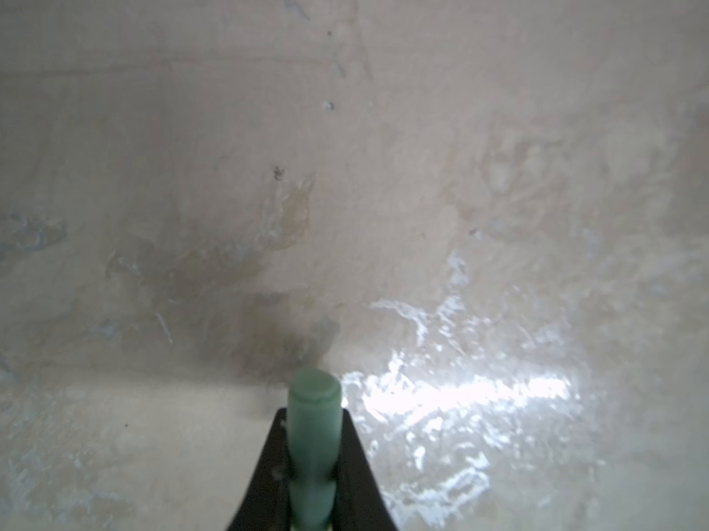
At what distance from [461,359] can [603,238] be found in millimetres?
59

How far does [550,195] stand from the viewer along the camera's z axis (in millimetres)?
105

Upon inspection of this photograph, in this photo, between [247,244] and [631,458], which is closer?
[247,244]

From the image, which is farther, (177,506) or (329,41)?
(177,506)

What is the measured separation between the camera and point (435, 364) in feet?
0.370

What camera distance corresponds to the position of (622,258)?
0.113 meters

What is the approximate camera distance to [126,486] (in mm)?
108

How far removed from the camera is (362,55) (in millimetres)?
88

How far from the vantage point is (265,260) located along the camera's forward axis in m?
0.097

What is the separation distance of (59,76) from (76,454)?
0.126 m

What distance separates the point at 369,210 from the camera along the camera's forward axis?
98 millimetres

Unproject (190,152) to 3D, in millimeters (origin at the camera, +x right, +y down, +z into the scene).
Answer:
(-52, -33, 87)

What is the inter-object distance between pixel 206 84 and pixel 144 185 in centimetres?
3.5

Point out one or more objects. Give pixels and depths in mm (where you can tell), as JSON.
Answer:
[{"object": "pale mint cap", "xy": [316, 394]}, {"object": "worktop", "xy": [504, 184], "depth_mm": 102}]

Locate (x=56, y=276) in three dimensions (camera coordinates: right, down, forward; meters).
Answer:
(-0.102, 0.004, 0.089)

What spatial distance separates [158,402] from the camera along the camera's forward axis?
103mm

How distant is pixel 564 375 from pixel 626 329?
0.025 metres
